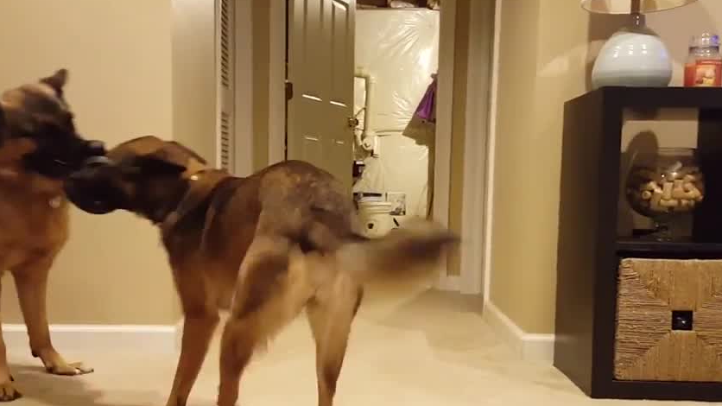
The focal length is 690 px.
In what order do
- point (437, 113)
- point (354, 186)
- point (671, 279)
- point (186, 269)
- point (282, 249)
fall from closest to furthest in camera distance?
point (282, 249) < point (186, 269) < point (671, 279) < point (437, 113) < point (354, 186)

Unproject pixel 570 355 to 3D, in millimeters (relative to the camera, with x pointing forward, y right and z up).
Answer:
(1982, 598, -437)

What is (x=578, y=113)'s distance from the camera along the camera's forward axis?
79.2 inches

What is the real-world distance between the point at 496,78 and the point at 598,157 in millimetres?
1093

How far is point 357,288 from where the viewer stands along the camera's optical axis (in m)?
1.11

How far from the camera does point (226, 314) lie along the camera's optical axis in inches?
48.7

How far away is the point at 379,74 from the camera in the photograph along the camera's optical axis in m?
6.92

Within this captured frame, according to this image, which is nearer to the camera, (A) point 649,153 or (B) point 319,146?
(A) point 649,153

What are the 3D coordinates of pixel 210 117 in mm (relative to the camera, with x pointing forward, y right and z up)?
(2717, -590, 335)

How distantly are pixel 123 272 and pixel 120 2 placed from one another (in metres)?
0.83

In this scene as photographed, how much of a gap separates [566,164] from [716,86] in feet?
1.45

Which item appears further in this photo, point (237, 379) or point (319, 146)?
point (319, 146)

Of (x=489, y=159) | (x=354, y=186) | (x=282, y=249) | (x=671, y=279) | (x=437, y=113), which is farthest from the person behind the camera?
(x=354, y=186)

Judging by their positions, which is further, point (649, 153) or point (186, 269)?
point (649, 153)

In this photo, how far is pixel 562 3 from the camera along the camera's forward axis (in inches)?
86.2

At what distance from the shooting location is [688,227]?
2.27 metres

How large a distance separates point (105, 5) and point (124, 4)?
2.3 inches

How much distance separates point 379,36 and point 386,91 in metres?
0.54

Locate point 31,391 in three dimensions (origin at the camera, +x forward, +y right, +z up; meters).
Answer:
(1.69, -0.82, -0.47)

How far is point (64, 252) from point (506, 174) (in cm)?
154

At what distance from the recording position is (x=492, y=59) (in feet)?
10.4

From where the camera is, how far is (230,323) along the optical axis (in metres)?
1.11

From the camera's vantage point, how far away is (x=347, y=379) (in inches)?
75.8
